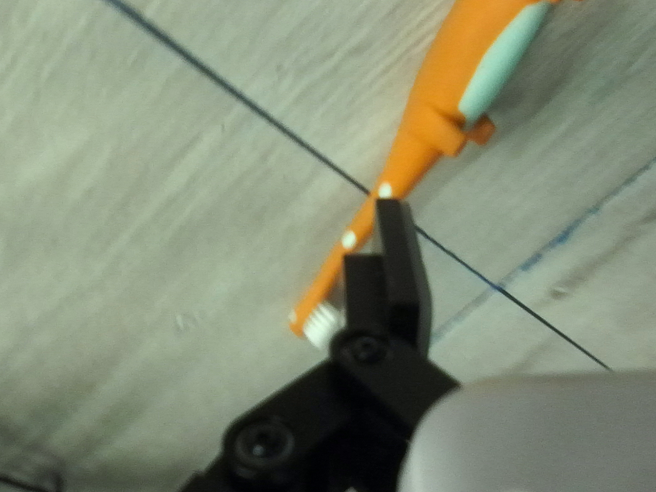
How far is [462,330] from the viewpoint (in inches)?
11.57

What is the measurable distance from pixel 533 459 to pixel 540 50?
168 mm

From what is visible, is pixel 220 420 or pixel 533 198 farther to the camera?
pixel 220 420

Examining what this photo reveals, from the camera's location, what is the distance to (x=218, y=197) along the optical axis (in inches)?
8.60

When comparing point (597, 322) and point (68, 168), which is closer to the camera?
point (68, 168)

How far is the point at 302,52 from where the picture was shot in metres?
0.192

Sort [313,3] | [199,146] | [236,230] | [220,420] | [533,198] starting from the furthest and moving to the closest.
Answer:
[220,420]
[533,198]
[236,230]
[199,146]
[313,3]

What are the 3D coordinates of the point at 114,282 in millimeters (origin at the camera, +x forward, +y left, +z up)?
(233, 75, -13)

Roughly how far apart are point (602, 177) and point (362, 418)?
0.617 ft

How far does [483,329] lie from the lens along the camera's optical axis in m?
0.297

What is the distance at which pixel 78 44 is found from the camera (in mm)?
176

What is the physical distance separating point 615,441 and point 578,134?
7.18 inches

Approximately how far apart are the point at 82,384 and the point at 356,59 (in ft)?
0.550

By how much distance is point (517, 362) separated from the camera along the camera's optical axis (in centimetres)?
32.0

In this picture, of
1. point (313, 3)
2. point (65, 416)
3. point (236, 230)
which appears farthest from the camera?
point (65, 416)

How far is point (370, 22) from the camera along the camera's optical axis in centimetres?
19.0

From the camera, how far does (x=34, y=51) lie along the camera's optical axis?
0.174 metres

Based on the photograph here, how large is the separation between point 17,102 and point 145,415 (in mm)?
152

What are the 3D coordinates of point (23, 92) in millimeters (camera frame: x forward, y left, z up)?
(181, 85, 43)

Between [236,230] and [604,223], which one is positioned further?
[604,223]

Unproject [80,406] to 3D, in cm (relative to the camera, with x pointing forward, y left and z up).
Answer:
(27.1, 10.1, -6.6)

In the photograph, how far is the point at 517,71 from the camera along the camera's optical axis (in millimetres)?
212

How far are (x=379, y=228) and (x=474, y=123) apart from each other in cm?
8.3
